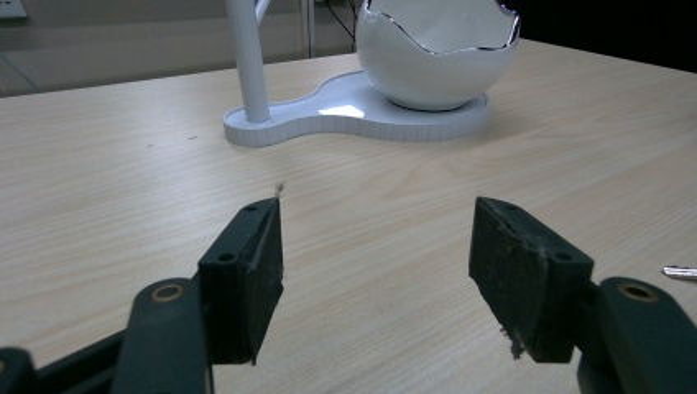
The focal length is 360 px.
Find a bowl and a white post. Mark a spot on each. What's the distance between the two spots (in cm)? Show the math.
Bowl: at (416, 50), depth ≈ 26.1 cm
White post: at (250, 99), depth ≈ 28.3 cm
Gap across the image ≈ 13.1 cm
Depth gap = 28.3 - 26.1 = 2.2 cm
Straight-line distance = √(gap across the image² + depth gap²) = √(13.1² + 2.2²) = 13.3 cm
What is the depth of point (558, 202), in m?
0.224
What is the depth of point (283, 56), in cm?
168.9
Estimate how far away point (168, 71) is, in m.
1.500
